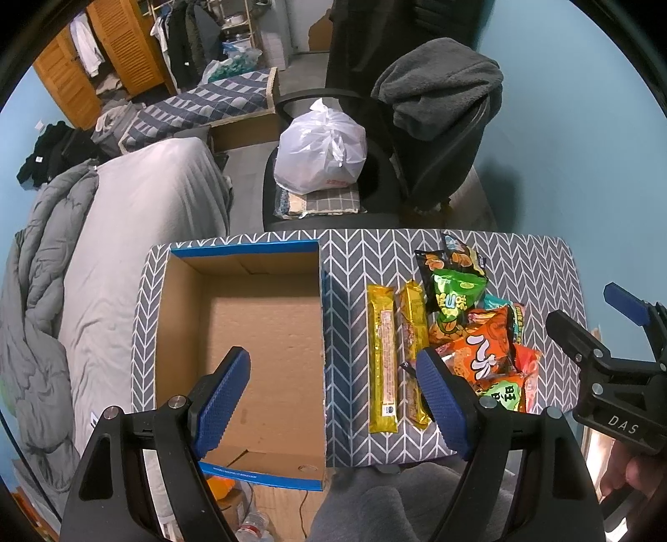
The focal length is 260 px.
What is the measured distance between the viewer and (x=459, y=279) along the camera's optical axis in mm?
344

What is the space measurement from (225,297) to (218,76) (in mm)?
1818

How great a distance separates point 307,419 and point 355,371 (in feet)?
0.344

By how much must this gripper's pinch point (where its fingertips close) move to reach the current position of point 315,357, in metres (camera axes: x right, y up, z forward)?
(-0.024, -0.081, 0.243)

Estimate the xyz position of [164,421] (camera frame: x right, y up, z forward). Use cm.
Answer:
(-5.5, -4.6, 6.1)

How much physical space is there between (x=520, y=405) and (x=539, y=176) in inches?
23.43

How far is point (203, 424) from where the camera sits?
0.068 metres

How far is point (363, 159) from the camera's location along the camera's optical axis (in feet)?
2.097

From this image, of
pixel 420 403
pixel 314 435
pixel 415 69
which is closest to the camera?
pixel 420 403

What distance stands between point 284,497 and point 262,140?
1.992 metres

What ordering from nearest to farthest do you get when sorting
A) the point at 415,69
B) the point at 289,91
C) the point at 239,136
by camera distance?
1. the point at 415,69
2. the point at 239,136
3. the point at 289,91

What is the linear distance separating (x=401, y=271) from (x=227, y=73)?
1.870 meters

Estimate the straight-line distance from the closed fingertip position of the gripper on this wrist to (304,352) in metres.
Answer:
0.260

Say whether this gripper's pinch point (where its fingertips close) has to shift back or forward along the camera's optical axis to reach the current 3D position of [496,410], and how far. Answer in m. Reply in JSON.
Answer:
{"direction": "back", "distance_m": 0.066}

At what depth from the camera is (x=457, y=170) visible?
0.545 meters

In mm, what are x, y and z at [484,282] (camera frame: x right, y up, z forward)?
(223, -2, 327)

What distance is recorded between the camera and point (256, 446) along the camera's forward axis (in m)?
0.327

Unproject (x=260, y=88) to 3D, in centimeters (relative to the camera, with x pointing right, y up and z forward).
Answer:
(-41.0, 110.7, 112.2)

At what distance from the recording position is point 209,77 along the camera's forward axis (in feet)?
4.100

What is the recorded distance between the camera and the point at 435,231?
0.435 m

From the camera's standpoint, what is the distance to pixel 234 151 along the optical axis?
56.92 inches

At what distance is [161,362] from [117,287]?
0.679 metres

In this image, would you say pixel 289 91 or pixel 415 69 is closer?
pixel 415 69

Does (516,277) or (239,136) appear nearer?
(516,277)

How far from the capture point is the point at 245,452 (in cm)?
31.3

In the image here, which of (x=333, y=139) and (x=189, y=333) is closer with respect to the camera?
(x=189, y=333)

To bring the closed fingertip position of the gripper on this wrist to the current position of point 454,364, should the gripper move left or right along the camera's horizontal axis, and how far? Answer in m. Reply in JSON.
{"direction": "right", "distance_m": 0.148}
